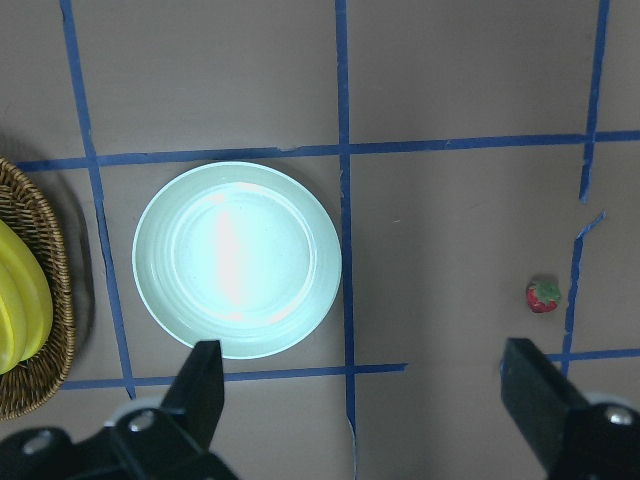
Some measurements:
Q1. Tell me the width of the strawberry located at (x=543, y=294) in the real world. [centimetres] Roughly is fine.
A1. Best guess: 3 centimetres.

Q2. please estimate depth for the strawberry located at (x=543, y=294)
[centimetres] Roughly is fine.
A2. 47 centimetres.

